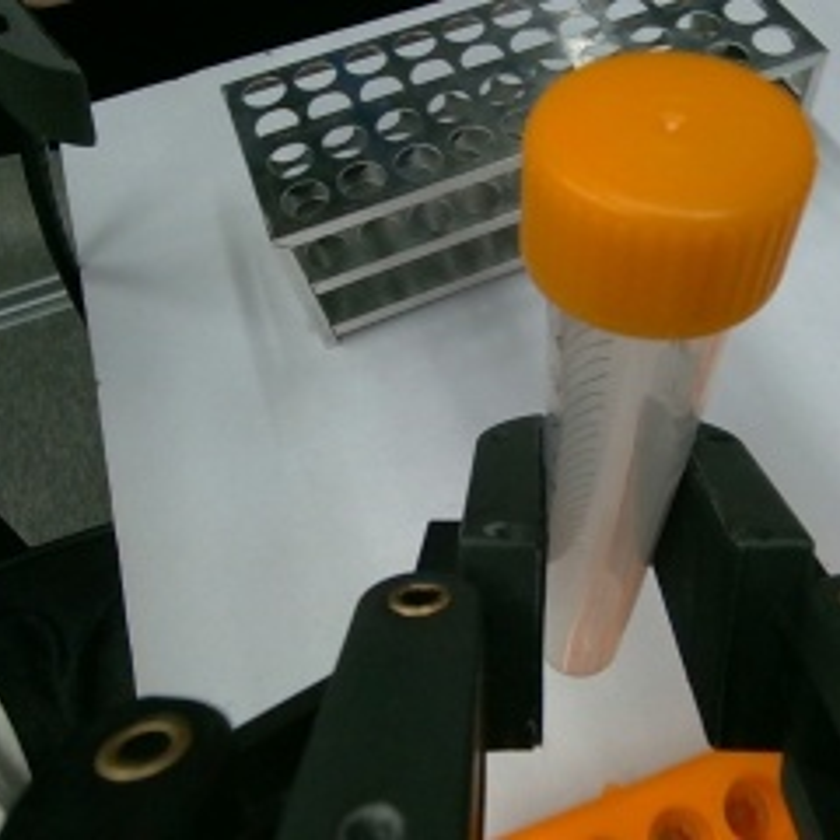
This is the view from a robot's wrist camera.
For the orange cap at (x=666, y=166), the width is 0.02 m.
